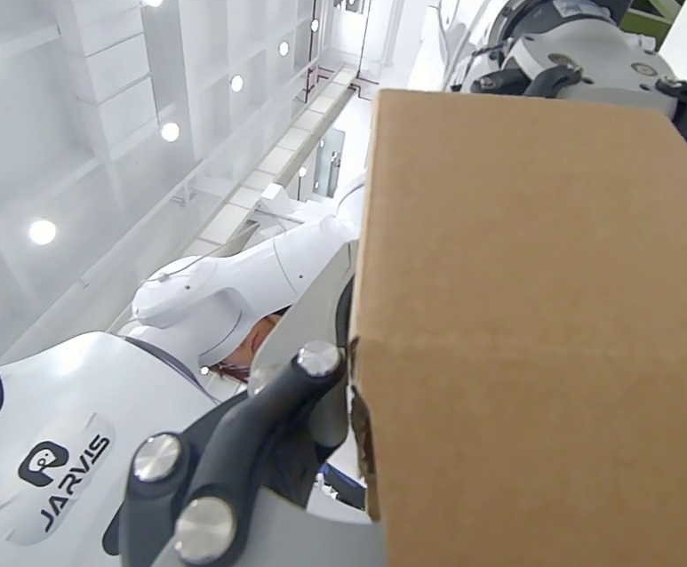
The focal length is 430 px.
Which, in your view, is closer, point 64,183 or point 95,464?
point 95,464

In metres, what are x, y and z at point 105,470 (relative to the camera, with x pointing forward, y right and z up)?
(0.360, -0.187, -0.146)

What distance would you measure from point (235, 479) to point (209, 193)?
6.266m

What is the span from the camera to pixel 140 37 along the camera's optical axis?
4.474 m

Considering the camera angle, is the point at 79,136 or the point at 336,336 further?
the point at 79,136

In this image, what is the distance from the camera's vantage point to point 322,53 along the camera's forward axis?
6.512 meters

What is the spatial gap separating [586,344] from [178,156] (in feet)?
19.576

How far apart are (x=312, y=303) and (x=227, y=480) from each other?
4.6 centimetres

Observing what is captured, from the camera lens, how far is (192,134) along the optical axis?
5300mm

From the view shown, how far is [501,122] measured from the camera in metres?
0.097

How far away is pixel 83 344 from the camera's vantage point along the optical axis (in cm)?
46.7

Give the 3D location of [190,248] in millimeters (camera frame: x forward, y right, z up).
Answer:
(5732, -1996, 490)

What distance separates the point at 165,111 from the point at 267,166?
170.2 cm

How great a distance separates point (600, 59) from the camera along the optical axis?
0.163 meters

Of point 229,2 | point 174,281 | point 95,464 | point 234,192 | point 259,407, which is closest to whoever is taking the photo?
point 259,407

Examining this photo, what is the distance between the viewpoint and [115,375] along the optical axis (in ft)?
1.394

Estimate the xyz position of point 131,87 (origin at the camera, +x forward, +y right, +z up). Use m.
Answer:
(4.601, -2.345, 2.155)

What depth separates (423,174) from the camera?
0.085 meters

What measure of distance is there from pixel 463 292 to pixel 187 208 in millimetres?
6048

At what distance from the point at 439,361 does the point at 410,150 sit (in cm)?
5.0

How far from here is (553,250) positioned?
0.070 m

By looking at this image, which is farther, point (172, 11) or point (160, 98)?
point (160, 98)

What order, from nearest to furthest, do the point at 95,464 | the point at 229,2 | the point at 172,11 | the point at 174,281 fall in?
1. the point at 95,464
2. the point at 174,281
3. the point at 172,11
4. the point at 229,2
